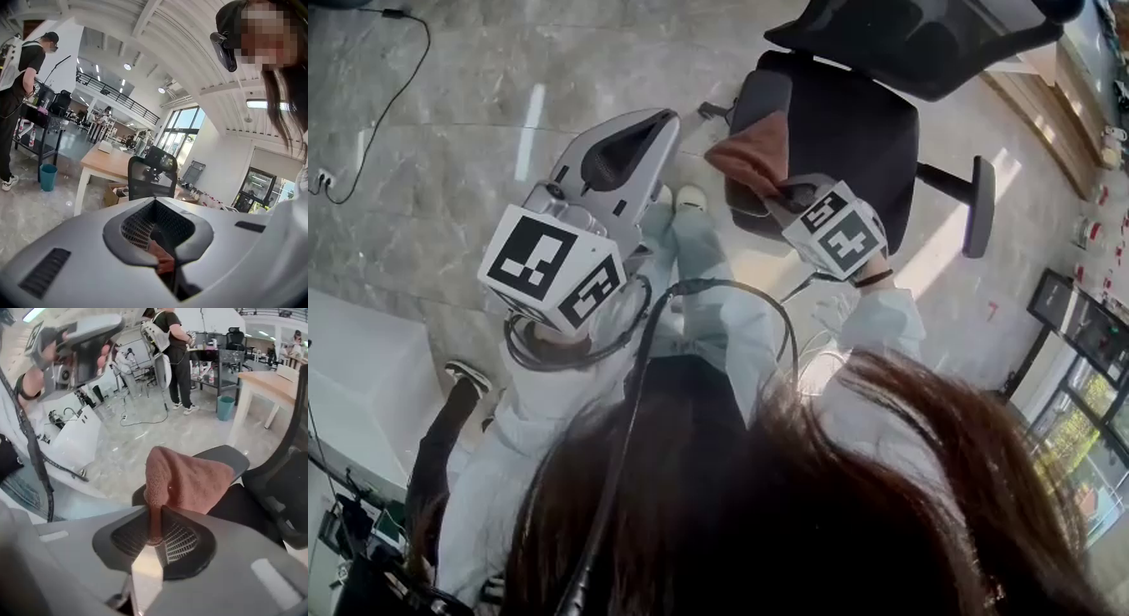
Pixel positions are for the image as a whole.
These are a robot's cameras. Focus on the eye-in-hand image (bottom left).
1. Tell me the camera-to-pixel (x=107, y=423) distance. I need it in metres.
around 2.14 m
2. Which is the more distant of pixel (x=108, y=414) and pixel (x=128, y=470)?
pixel (x=108, y=414)
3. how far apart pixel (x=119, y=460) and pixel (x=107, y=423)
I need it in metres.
around 1.37 m
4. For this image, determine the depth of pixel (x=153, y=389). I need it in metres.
around 2.47 m
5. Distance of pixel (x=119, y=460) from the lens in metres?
around 1.33 m
